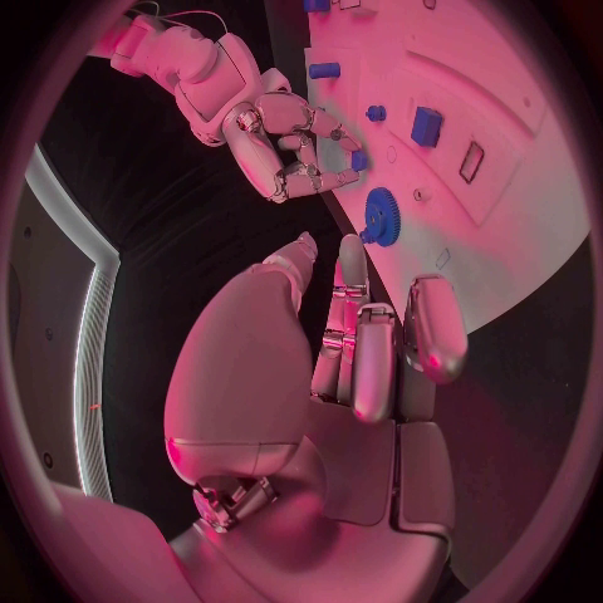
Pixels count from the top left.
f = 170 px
Q1. How far does the camera sit from pixel column 171, row 205?
(1) 0.57 m (2) 0.96 m
A1. 2

Q2. How far does the camera sit from pixel column 221, row 250?
(1) 0.79 m (2) 0.21 m (3) 0.40 m
A2. 1

Q3. How far does the camera sit from pixel column 328, row 222?
(1) 0.76 m (2) 1.44 m
A3. 1

Q4. How far does the camera sit from pixel column 320, row 224?
(1) 0.15 m (2) 0.44 m (3) 0.26 m (4) 0.77 m
A4. 4

Q5. How far does the camera sit from pixel column 153, row 347?
(1) 0.65 m (2) 1.23 m (3) 2.32 m (4) 0.35 m
A5. 1

